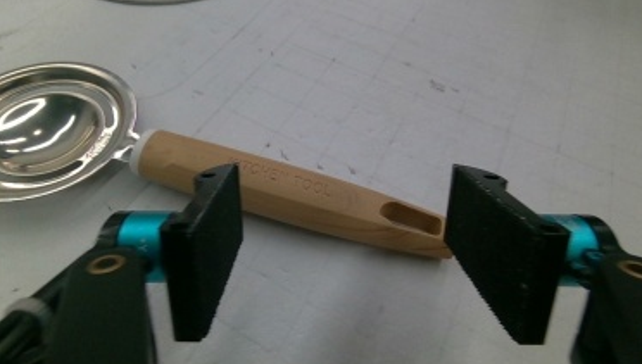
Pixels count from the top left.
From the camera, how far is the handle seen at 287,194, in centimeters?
Looks like 13.3cm.

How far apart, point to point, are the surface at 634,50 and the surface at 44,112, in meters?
approx 0.321m

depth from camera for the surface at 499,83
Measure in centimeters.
Maybe 20.2cm.

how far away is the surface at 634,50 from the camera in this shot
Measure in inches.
Close to 9.1in.

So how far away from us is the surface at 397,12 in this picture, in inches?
Maybe 9.1in.

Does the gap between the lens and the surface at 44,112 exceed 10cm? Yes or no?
Yes.

